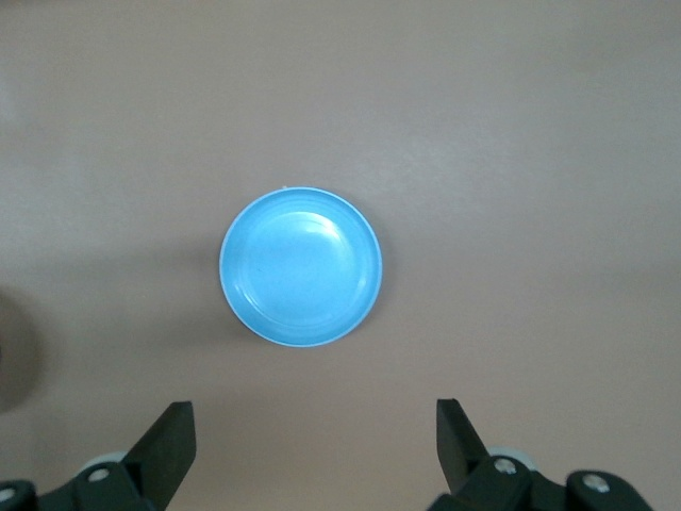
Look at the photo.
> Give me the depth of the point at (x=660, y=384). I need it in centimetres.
55.2 centimetres
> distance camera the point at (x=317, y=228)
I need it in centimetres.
51.5 centimetres
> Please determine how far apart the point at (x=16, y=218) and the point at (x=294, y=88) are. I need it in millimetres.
385 millimetres
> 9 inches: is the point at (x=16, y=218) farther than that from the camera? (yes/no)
yes
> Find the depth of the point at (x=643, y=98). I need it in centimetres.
50.8 centimetres
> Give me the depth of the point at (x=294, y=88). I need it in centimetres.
50.0 centimetres
